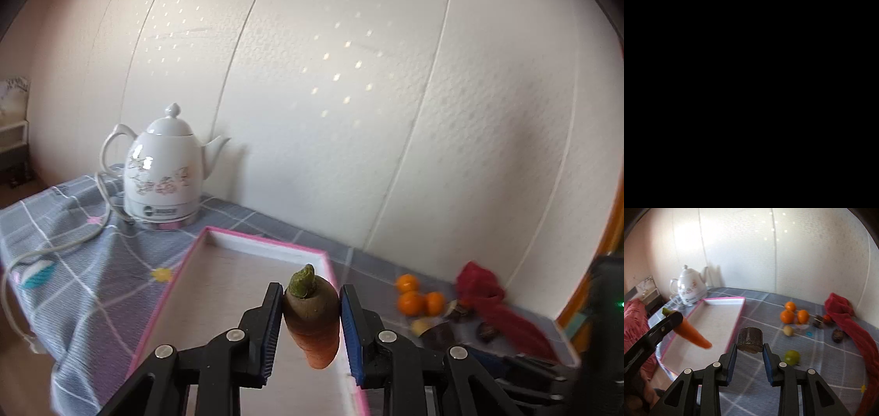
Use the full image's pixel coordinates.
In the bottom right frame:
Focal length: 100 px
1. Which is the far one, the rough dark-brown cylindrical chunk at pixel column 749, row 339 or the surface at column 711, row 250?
surface at column 711, row 250
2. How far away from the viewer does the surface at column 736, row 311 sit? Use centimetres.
33.2
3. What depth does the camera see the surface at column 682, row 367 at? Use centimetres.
18.4
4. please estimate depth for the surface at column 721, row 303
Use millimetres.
374
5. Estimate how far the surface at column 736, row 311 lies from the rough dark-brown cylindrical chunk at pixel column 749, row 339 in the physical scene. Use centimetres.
23.0
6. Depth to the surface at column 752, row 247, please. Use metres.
0.317
